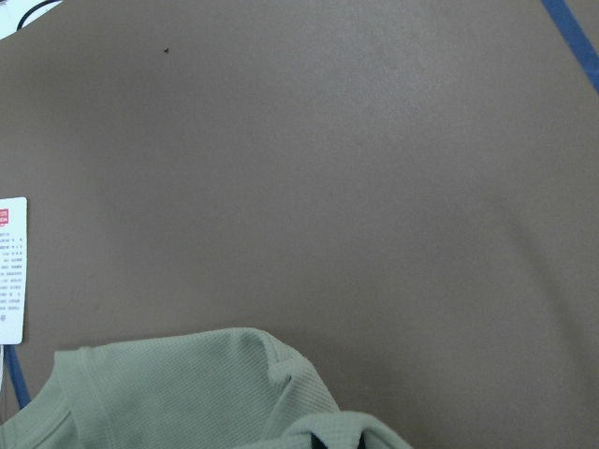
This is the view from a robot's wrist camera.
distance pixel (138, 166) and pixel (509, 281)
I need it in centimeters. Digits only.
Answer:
23.4
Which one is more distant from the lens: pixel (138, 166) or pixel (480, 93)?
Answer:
pixel (138, 166)
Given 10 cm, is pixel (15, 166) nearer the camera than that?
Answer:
no
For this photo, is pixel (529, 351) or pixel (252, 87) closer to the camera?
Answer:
pixel (529, 351)
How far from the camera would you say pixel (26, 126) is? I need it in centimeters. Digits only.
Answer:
30.6
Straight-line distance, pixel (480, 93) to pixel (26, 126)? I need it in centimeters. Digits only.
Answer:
30.2
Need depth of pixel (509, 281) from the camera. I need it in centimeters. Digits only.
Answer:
22.8
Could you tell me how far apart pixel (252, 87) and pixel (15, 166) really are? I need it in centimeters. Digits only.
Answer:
18.0
